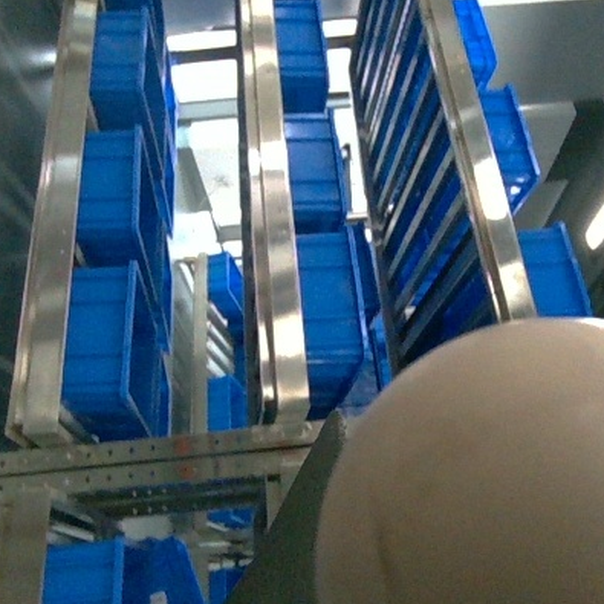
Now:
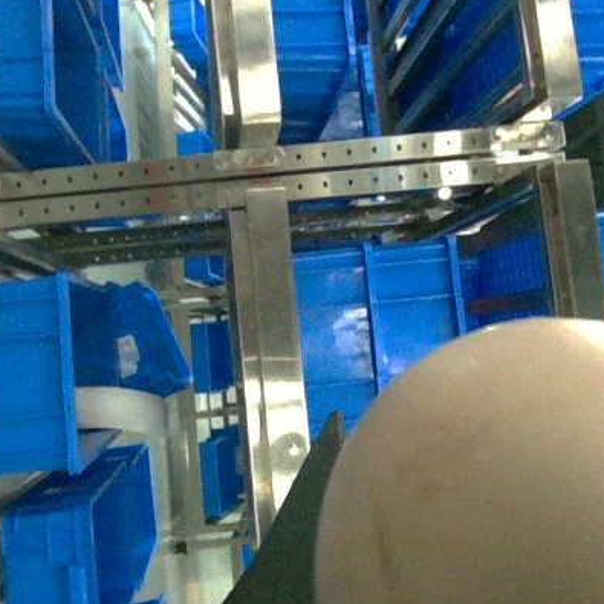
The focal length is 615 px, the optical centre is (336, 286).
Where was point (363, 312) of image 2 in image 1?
hidden
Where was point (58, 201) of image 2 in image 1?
[120, 469]
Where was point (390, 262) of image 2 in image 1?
hidden
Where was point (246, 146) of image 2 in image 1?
[280, 421]
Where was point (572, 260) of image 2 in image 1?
hidden
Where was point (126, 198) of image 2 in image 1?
[177, 467]
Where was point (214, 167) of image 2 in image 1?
[253, 440]
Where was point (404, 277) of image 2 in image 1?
hidden
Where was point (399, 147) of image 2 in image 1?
hidden
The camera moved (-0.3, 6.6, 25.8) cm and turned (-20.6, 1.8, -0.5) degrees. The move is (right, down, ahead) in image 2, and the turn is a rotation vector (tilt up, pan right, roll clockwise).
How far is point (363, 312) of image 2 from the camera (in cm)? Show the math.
Same point in image 1: hidden, so can't triangulate
Depth by eye: about 110.6 cm
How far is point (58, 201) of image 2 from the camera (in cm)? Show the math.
Same point in image 1: (120, 469)
Lens distortion: small
Corrected for the turn = (120, 469) rotated by (20.6, -1.8, 0.5) degrees = (106, 242)
Disparity in x = 106 - 58 = 48 px
Pixels from centre = 106 - 336 = -230 px
Depth = (focal length * move right - pixels from centre * move ahead) / disparity = (615 * (-0.3) - (-230) * 25.8) / 48 = (-184.5 - (-5934)) / 48 = 5749.5 / 48 = 119.8 cm
